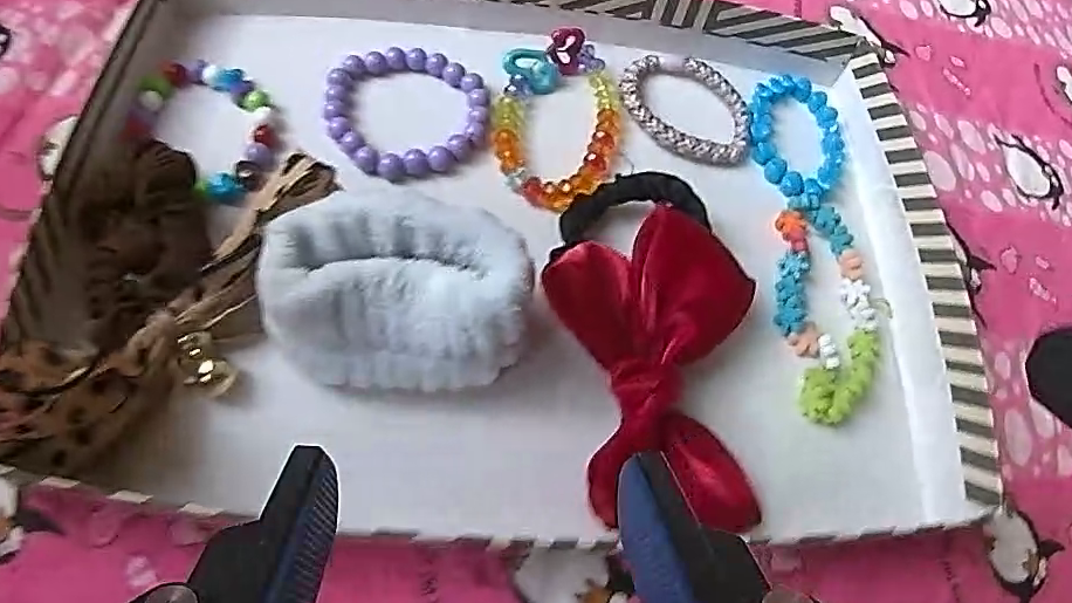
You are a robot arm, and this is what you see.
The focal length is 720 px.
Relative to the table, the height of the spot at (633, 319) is 0.027 metres.
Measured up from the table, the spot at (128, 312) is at 0.016 metres.
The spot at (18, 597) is 0.000 metres above the table.
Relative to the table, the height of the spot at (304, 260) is 0.042 metres.
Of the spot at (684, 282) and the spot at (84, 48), the spot at (684, 282) is higher.
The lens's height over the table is 0.219 metres.
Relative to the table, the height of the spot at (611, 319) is 0.030 metres.
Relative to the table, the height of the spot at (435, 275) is 0.041 metres.
